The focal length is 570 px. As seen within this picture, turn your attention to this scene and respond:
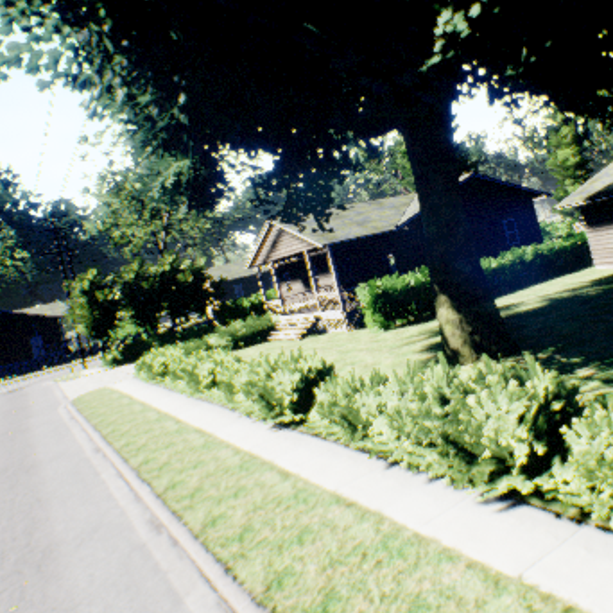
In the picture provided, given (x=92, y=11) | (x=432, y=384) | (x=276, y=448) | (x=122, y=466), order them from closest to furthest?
(x=432, y=384) → (x=92, y=11) → (x=276, y=448) → (x=122, y=466)

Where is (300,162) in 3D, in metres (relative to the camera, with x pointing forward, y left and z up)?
(14.22, 0.09, 3.67)

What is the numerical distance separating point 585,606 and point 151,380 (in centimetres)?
2511

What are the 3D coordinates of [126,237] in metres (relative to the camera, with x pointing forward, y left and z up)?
(61.08, 17.48, 7.43)

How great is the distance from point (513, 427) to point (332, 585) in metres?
2.89

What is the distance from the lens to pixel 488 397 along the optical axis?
796cm

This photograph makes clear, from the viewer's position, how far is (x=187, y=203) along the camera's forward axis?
18511mm

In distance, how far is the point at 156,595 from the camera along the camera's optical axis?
8.30 meters

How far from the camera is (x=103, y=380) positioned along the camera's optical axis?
3589cm

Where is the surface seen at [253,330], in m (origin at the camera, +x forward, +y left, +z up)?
(34.67, 2.75, -1.14)

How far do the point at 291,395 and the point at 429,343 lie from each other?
25.1 ft

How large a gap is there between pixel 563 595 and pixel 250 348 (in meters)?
28.3

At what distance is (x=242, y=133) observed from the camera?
1468 cm

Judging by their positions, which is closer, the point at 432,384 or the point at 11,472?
the point at 432,384

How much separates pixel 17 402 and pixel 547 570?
36.1 m

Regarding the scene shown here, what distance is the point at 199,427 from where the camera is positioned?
1671 cm

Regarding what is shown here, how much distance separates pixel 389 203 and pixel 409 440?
26.5m

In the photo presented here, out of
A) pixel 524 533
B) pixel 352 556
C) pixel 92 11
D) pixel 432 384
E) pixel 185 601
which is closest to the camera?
pixel 524 533

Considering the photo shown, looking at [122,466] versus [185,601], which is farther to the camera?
[122,466]

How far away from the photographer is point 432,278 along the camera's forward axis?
15893 millimetres

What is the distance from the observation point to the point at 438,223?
15.4 metres

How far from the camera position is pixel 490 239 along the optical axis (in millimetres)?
32873

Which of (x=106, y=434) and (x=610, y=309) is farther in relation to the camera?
(x=106, y=434)
